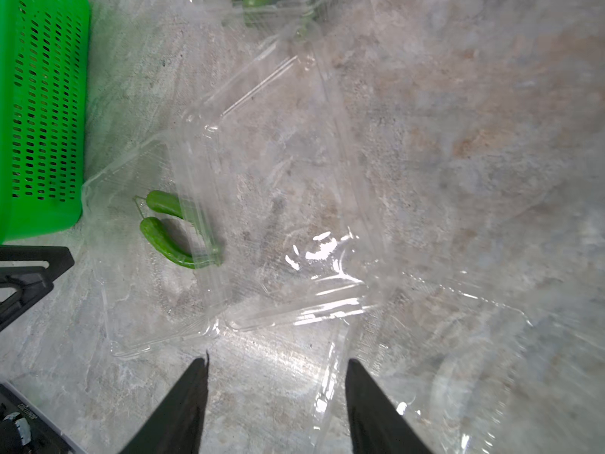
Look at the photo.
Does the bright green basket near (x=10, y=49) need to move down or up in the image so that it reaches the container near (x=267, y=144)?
Down.
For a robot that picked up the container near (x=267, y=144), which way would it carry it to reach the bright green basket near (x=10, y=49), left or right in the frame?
Left.
